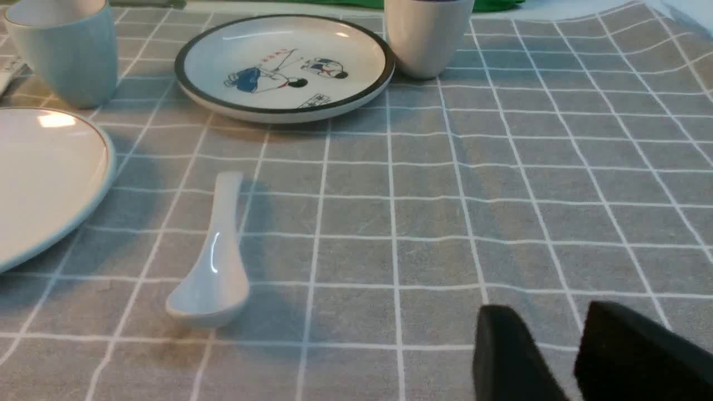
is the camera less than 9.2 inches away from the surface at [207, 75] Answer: No
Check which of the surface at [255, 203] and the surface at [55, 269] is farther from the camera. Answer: The surface at [255, 203]
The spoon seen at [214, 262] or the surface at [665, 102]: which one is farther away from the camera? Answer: The surface at [665, 102]
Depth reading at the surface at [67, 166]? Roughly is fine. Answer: 14 inches
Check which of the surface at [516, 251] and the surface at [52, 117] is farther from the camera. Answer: The surface at [52, 117]
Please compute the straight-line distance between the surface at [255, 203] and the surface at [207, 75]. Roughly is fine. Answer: 7 inches
